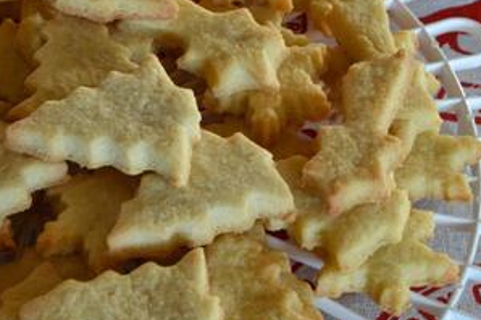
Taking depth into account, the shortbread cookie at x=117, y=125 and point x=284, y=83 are 6.8 cm apart.
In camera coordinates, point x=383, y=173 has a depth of 48.9 cm.
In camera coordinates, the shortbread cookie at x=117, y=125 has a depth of 47.9 cm.
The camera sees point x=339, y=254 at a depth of 48.7 cm.
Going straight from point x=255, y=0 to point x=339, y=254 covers 10.8 cm.
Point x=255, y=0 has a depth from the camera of 55.1 cm.
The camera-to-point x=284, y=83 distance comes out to 51.9 cm.
